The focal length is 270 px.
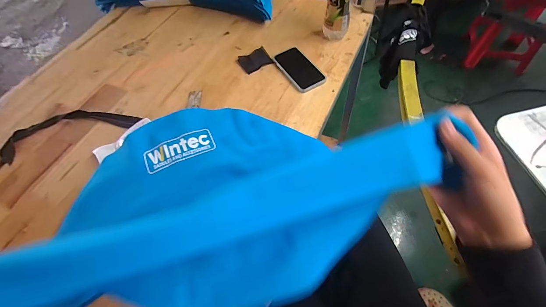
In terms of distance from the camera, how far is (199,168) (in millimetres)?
472

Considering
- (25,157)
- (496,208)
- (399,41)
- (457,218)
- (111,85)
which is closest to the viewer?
(496,208)

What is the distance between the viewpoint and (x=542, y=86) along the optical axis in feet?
4.777

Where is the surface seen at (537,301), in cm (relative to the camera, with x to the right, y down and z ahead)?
(25.2, 14.1, 25.4)

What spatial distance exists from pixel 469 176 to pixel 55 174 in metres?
0.710

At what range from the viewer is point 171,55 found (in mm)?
734

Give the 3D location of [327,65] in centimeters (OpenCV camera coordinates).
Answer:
(13.5, -21.9, 66.5)

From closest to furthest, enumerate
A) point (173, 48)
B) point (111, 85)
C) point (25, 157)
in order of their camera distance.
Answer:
point (25, 157)
point (111, 85)
point (173, 48)

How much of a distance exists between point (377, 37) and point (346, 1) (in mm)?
1314

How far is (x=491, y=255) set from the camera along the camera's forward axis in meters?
0.264

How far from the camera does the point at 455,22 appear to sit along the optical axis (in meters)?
1.564

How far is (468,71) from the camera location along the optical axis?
168.1cm

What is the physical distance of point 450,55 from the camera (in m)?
1.684

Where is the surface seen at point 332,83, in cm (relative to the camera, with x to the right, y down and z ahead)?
(14.0, -16.2, 62.5)

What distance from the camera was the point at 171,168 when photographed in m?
0.475

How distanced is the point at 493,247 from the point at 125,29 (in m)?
0.973

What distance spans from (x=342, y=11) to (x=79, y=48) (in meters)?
0.744

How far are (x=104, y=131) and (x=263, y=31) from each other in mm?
484

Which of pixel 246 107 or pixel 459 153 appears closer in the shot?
pixel 459 153

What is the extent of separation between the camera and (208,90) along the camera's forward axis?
0.654 meters

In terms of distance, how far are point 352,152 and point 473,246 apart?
190 millimetres

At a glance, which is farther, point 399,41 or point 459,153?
point 399,41

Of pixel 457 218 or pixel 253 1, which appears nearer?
pixel 457 218
